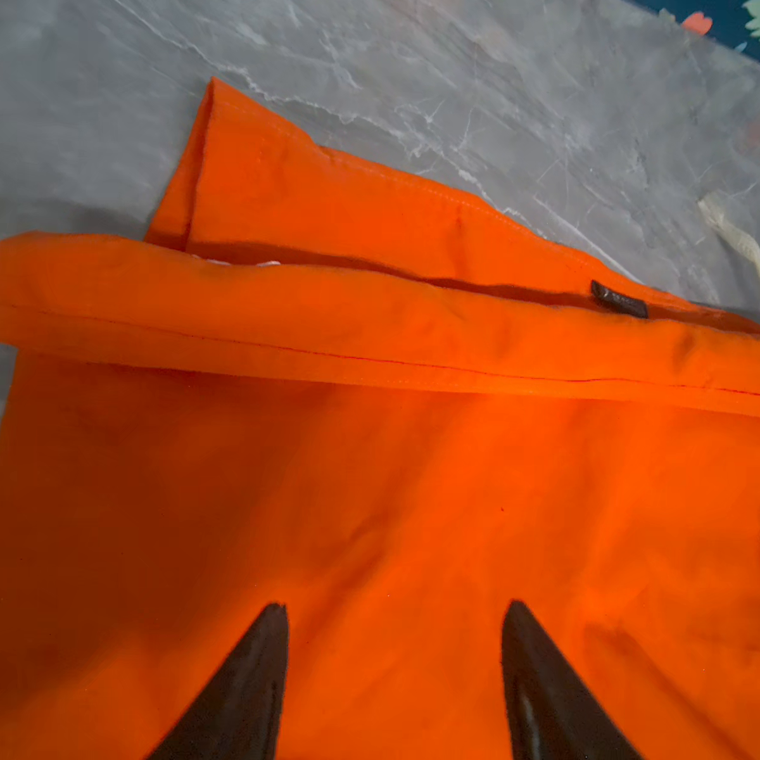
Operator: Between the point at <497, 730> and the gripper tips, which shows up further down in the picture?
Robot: the point at <497, 730>
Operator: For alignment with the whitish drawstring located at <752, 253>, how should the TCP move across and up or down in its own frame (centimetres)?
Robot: right: 26.6cm, up: 2.8cm
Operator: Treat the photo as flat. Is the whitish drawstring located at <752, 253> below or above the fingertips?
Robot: above
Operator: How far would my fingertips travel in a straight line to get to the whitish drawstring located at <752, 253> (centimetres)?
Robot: 37.0cm
